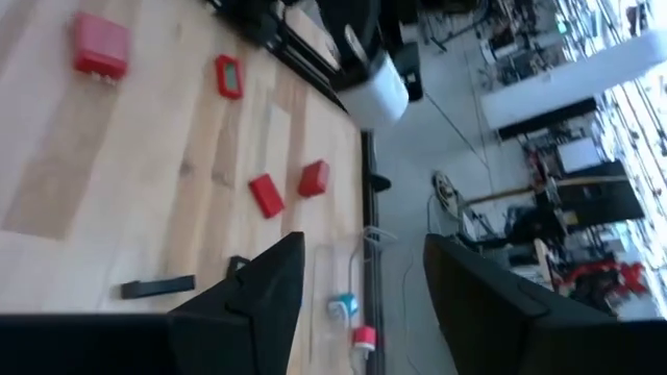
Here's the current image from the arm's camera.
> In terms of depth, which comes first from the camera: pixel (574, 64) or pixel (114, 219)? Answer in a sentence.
I'd say pixel (114, 219).
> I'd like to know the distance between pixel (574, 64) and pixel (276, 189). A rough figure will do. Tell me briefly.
Straight line: 501 cm.
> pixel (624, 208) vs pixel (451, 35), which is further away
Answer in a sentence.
Pixel (451, 35), it's more distant.
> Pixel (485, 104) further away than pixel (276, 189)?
Yep.
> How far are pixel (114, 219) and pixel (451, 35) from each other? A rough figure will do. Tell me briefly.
Just about 565 cm.
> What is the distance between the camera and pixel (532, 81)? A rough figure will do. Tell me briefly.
Maybe 447 cm.
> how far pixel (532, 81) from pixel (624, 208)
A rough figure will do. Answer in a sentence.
They're about 240 cm apart.
